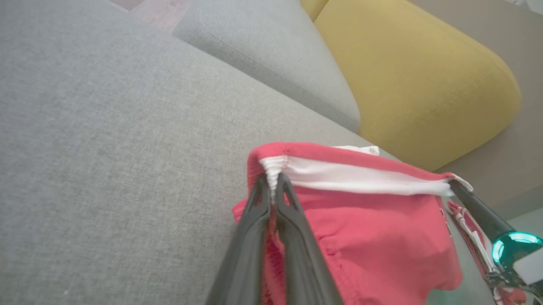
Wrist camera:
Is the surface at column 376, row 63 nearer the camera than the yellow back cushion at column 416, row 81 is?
No.
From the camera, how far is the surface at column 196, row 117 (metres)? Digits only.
0.189
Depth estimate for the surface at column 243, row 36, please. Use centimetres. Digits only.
45.5
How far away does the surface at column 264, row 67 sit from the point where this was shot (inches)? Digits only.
18.5
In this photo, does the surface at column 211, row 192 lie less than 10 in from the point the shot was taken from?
Yes.
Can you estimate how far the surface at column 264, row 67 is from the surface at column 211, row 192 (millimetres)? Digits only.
397
